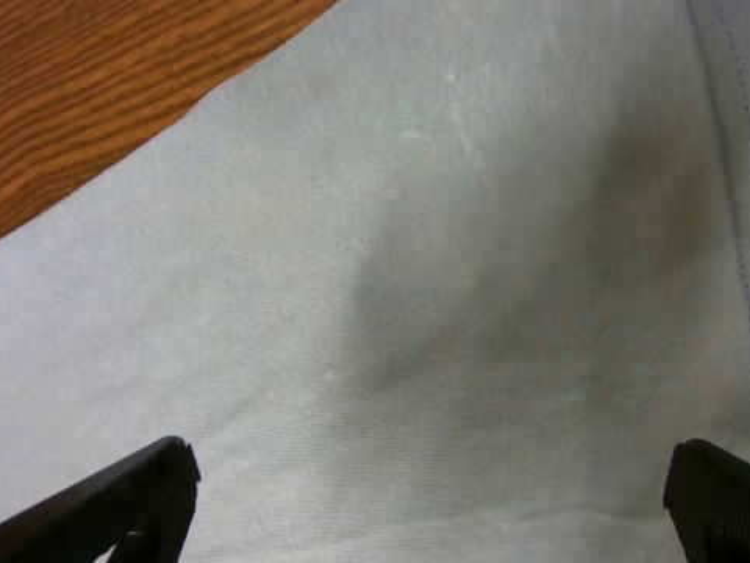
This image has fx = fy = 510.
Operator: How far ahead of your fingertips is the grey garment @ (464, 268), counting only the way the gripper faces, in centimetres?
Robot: Estimated 6.2 cm.
